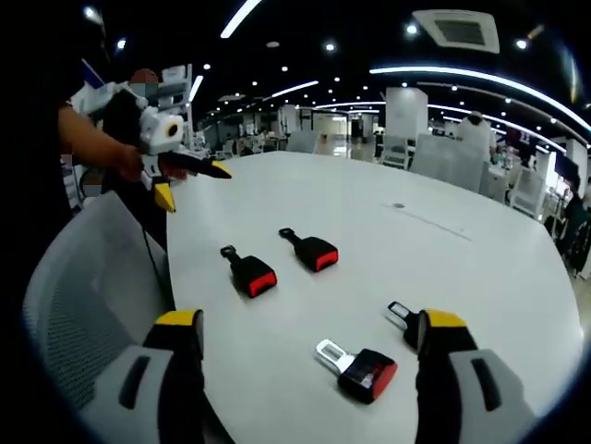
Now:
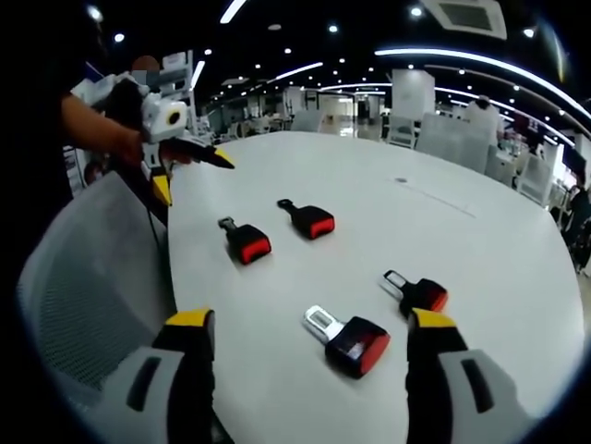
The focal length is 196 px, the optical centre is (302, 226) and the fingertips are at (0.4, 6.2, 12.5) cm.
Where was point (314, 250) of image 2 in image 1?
[319, 283]
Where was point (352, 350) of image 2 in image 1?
[364, 380]
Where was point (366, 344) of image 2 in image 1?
[376, 373]
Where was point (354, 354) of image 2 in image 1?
[366, 383]
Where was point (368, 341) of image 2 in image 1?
[378, 371]
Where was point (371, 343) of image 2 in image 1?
[381, 372]
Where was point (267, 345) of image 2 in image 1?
[281, 378]
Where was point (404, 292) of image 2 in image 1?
[407, 322]
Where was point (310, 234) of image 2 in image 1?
[315, 267]
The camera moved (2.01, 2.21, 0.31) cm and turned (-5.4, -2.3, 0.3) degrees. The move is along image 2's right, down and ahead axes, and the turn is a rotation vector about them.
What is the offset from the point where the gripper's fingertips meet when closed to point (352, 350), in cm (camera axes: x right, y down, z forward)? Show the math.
Same point in image 1: (364, 380)
Lens distortion: too large to triangulate
Depth ≈ 13.5 cm
Right of the camera ≈ 4.2 cm
Down from the camera ≈ 10.3 cm
From the fingertips = (right, down, depth) - fingertips = (4.2, 10.3, 13.5) - (0.4, 6.2, 12.5) = (3.8, 4.1, 1.0) cm
Would the fingertips close on that exact spot? no
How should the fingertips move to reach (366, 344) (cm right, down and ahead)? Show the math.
Same point in image 1: (376, 373)
Lens distortion: too large to triangulate
Depth ≈ 13.7 cm
Right of the camera ≈ 5.4 cm
Down from the camera ≈ 9.9 cm
From the fingertips = (right, down, depth) - fingertips = (5.4, 9.9, 13.7) - (0.4, 6.2, 12.5) = (5.0, 3.7, 1.2) cm
Would the fingertips close on that exact spot? no
